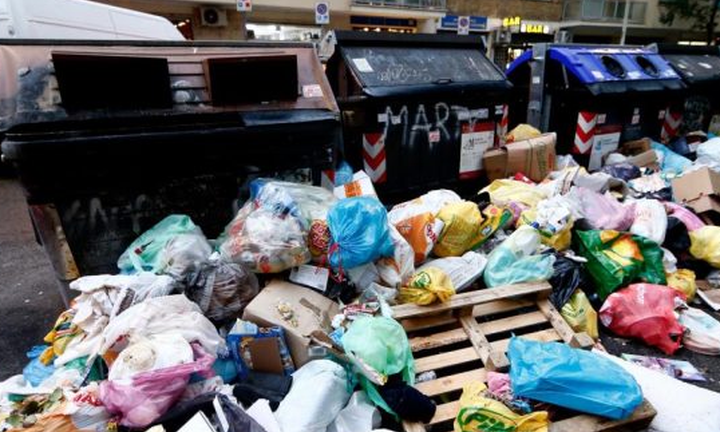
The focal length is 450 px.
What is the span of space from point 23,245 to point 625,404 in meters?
4.57

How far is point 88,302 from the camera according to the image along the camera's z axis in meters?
1.98

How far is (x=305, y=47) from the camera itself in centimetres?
322

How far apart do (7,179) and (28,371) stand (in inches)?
223

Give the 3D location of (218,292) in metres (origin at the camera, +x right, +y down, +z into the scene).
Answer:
(-0.69, 0.37, 2.14)

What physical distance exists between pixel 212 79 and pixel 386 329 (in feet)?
5.84

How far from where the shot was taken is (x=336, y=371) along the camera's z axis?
1.85m

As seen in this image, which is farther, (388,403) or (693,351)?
(693,351)

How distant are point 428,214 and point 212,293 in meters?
1.43

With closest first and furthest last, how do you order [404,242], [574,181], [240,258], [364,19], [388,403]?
[388,403]
[240,258]
[404,242]
[574,181]
[364,19]

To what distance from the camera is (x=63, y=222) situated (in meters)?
2.18

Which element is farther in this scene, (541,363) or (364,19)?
(364,19)

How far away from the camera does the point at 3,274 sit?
3287 mm

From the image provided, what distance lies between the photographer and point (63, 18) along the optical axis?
539 cm

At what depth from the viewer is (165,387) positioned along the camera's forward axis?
1.50 m

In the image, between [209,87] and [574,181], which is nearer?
[209,87]

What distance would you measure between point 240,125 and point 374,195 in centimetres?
93

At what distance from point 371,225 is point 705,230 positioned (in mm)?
2508

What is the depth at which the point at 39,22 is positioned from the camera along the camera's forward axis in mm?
5083

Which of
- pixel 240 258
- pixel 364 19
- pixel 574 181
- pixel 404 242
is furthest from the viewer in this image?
pixel 364 19

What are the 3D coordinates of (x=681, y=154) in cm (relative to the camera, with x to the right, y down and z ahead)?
(394, -74, 601)

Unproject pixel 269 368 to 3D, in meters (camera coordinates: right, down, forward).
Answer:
(-0.40, 0.67, 1.93)

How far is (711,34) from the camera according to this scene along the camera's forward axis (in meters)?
21.8
